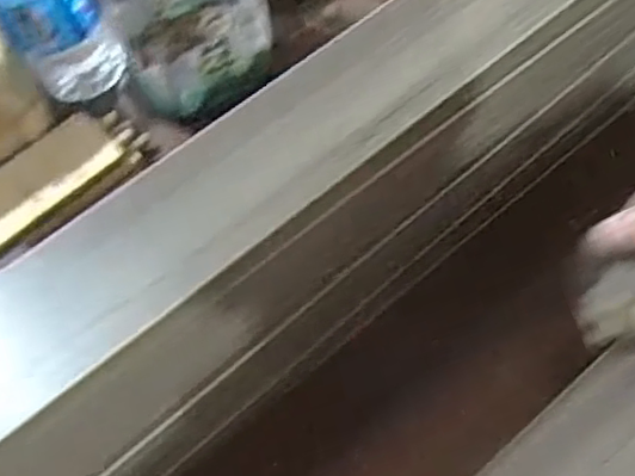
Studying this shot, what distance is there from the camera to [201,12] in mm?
581

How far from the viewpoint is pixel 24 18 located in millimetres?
533

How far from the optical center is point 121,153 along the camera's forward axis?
21.31 inches

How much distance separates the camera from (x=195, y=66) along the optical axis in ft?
1.739

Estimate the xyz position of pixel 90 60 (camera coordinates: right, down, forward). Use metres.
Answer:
(-0.179, -0.141, 0.620)

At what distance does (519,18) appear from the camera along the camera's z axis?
35.4 cm

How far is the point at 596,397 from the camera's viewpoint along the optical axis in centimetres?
38.5

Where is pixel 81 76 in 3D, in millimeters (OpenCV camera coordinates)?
(-185, -127, 616)

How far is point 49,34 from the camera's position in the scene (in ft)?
1.791

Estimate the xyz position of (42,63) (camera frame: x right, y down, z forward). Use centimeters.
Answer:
(-21.1, -13.5, 60.6)

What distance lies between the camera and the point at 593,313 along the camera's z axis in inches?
15.21

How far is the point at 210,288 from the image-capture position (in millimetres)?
312

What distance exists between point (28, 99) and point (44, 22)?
0.178 ft
